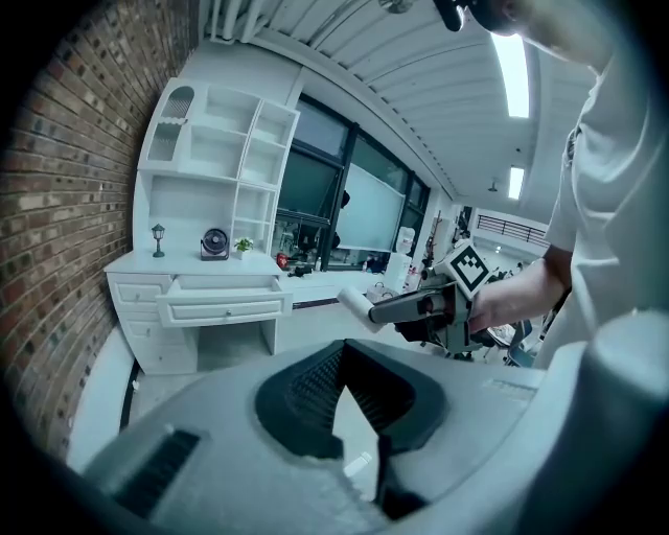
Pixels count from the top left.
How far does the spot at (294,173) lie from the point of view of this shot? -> 5.4 ft
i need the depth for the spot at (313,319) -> 5.9 ft
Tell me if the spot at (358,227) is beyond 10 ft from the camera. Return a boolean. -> false
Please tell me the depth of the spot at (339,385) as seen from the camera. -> 0.3 ft
